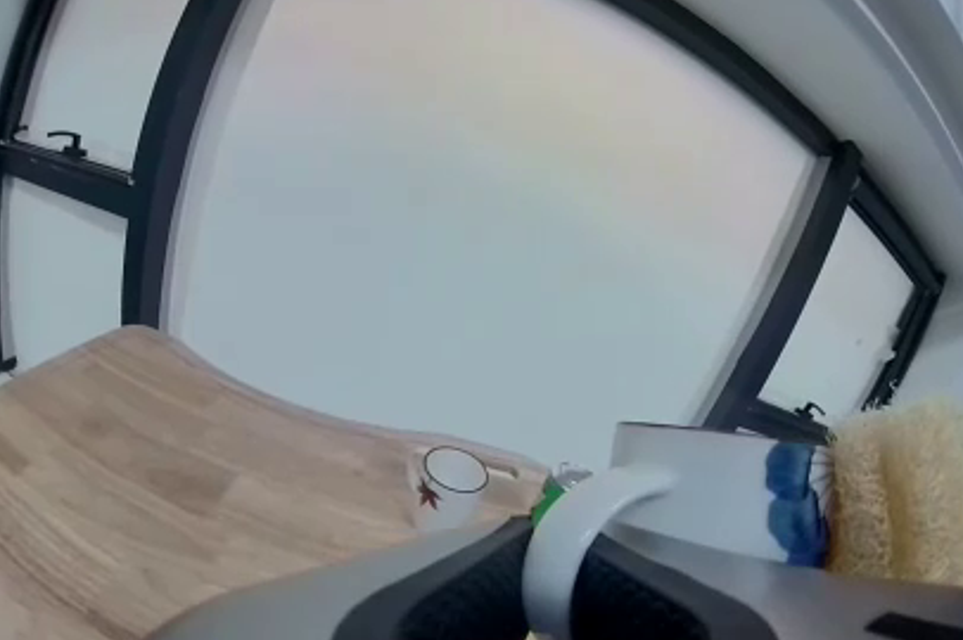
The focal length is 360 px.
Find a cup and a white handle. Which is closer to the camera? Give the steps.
Cup: pixel (449, 480), depth ≈ 39.6 cm
White handle: pixel (570, 527), depth ≈ 9.2 cm
Comparison: 9.2 < 39.6
Closer to the camera: white handle
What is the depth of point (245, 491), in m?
0.315
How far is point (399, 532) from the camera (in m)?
0.374
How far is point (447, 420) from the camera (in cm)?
91.2
